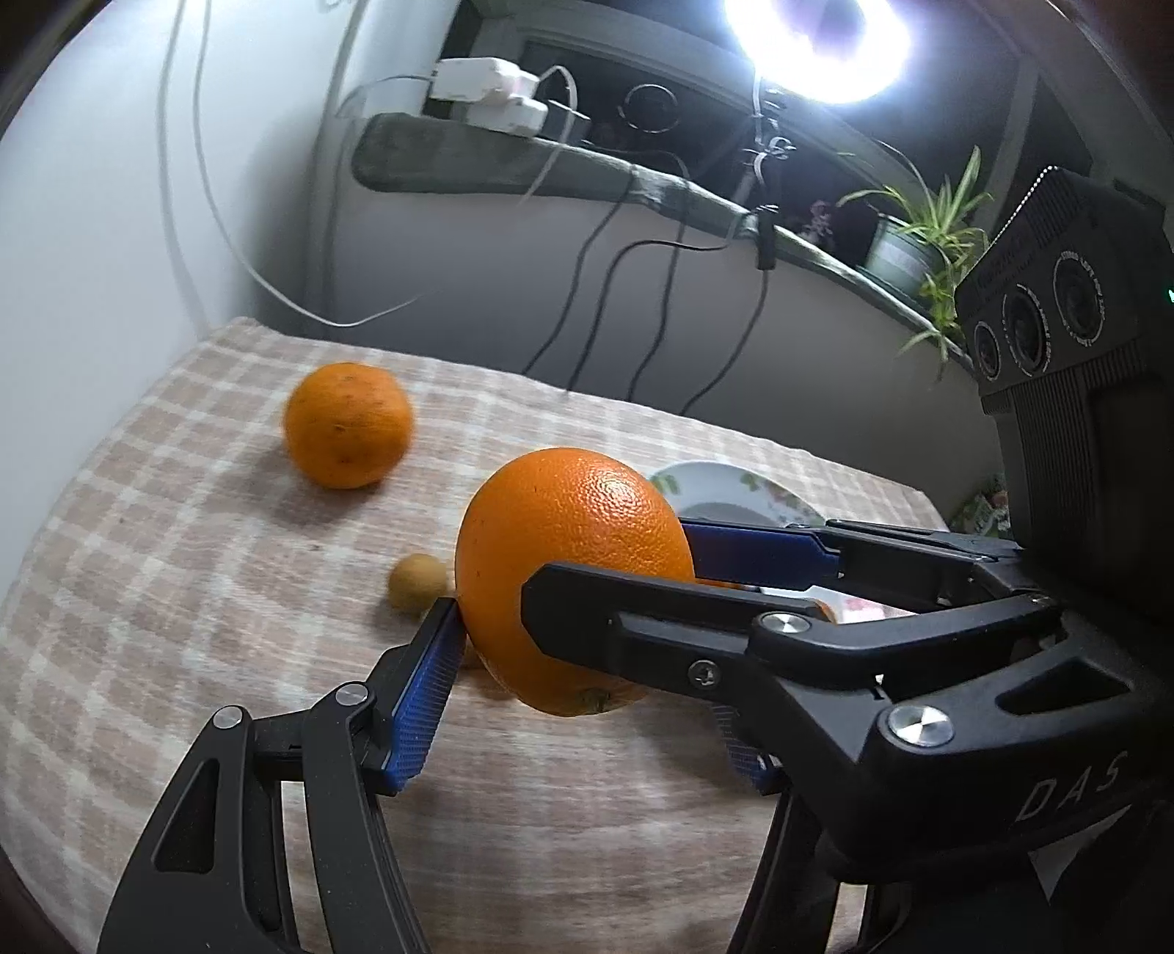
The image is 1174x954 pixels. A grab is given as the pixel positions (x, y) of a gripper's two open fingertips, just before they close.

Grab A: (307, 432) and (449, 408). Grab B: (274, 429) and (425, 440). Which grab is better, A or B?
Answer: B

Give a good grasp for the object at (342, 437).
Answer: [[271, 447], [417, 416]]

